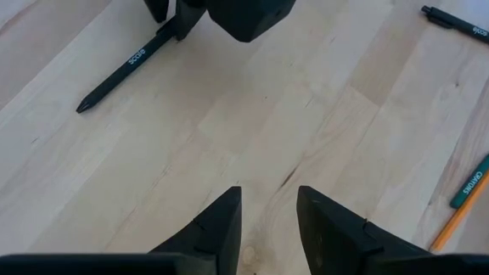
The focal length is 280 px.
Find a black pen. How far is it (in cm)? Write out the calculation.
Position in the image: (166, 32)
Edges: (79, 112), (173, 26)
Size in the image = √((173 - 79)² + (112 - 26)²) = 127 px
True size ≈ 12.0 cm
Depth = focal length · true size / size in the image = 280 · 12.0 / 127 = 26.5 cm
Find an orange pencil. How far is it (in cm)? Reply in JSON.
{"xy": [446, 233], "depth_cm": 27.8}
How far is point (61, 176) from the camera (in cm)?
23.0
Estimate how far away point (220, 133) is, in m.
0.26
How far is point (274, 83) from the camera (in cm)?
27.8
